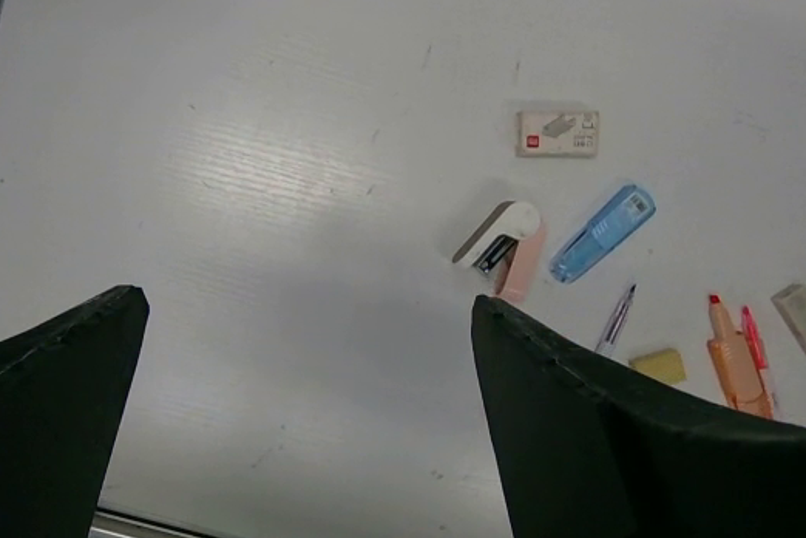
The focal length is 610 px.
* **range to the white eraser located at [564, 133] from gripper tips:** 32.8cm.
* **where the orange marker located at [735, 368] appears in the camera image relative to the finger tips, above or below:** Below.
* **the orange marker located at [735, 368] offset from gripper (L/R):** Right: 29.2cm.
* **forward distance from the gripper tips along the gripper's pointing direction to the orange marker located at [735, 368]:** 11.7cm.
